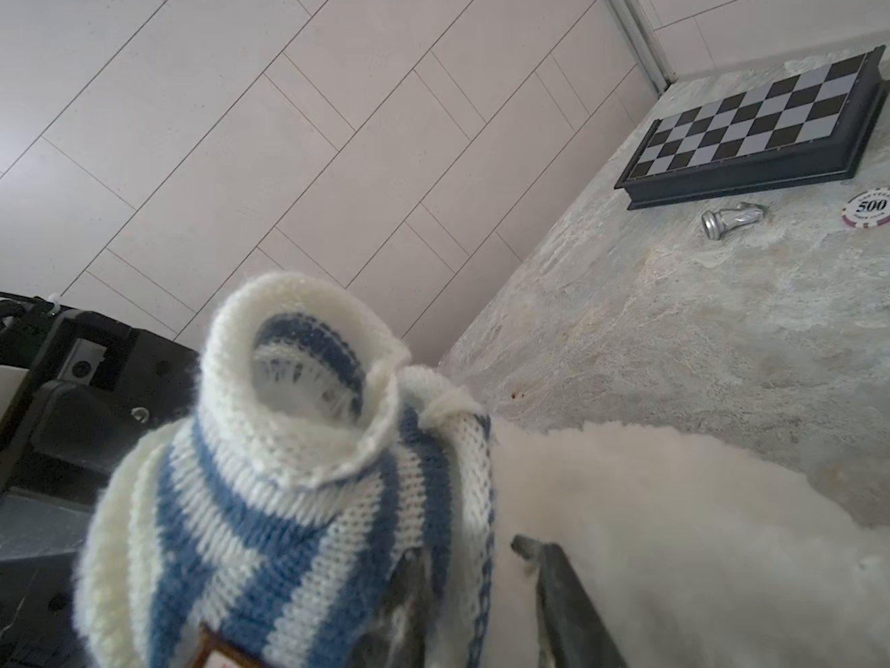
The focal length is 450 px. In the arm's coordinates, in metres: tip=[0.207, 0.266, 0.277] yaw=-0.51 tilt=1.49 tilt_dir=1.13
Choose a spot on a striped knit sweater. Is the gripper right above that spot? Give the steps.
Striped knit sweater: at (264, 510)
Where the gripper would land: (478, 580)
Gap right in the picture ≈ -0.015 m
Gap up in the picture ≈ 0.001 m
Picture right, in the arm's axes = (cos(yaw), sin(yaw)) = (cos(-0.51), sin(-0.51)) = (0.873, -0.488)
Picture up, in the arm's axes = (-sin(yaw), cos(yaw)) = (0.488, 0.873)
Move = gap right · picture right + gap up · picture up = -0.015 · (0.873, -0.488) + 0.001 · (0.488, 0.873) = (-0.013, 0.008) m
Goal = tip + move = (0.207, 0.266) + (-0.013, 0.008) = (0.194, 0.274) m
Distance to move = √((-0.013)² + 0.008²) = 0.015 m
Lined up (within 0.02 m)? 0.015 < 0.02, so yes
